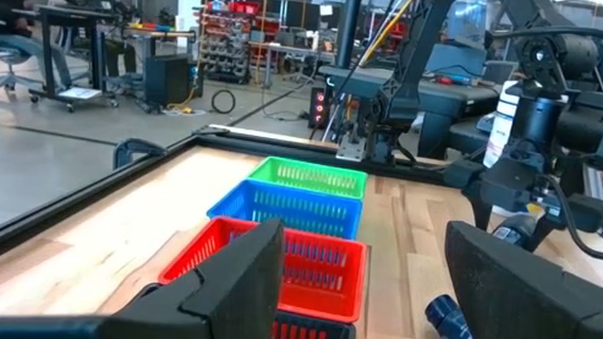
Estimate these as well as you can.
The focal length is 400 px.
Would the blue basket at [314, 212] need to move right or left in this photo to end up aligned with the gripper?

right

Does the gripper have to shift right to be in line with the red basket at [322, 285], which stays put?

No.

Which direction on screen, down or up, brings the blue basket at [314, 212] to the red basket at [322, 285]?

down

